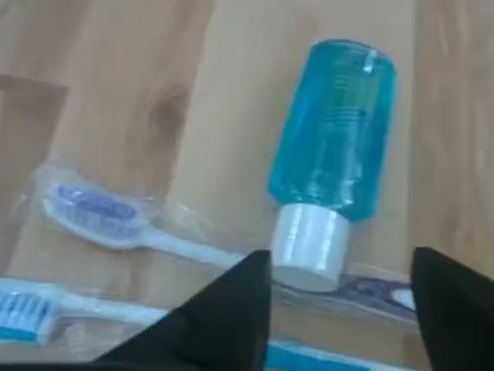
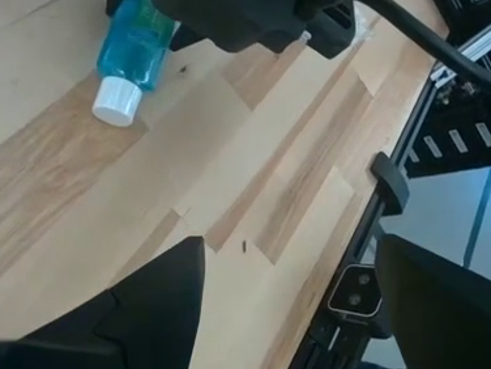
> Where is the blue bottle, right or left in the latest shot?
left
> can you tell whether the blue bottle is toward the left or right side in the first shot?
right
